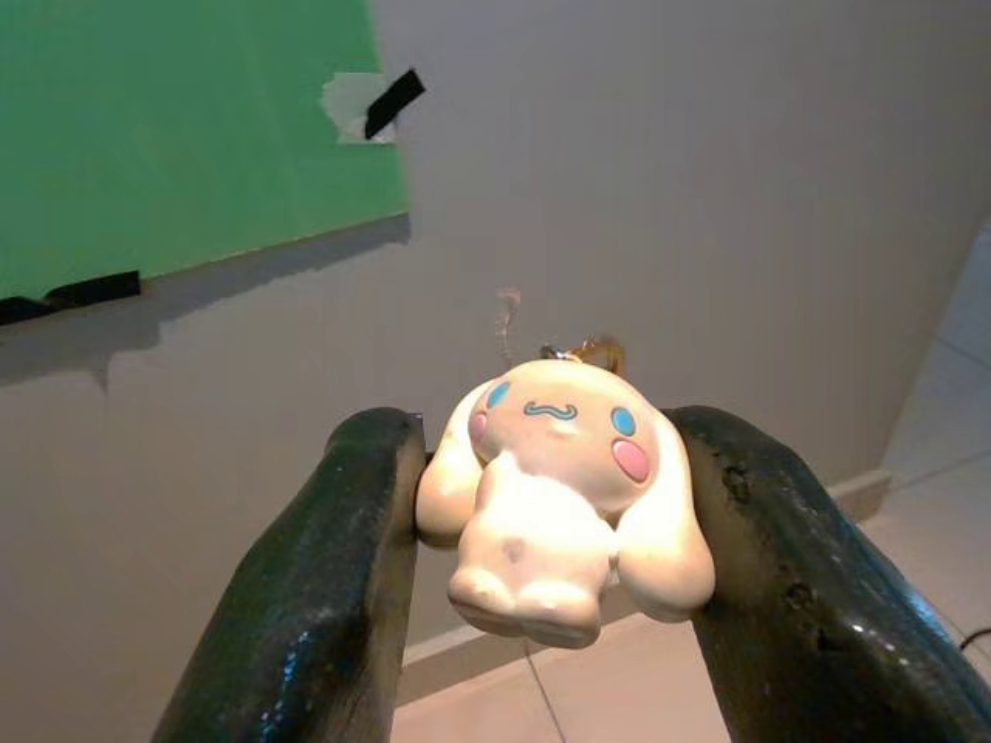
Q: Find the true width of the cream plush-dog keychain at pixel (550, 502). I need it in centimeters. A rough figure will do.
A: To fit around the cream plush-dog keychain at pixel (550, 502), the fingers should spread 4 centimeters.
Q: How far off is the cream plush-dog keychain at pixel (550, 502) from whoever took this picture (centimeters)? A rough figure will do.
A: As far as I can tell, the cream plush-dog keychain at pixel (550, 502) is 8 centimeters from the camera.
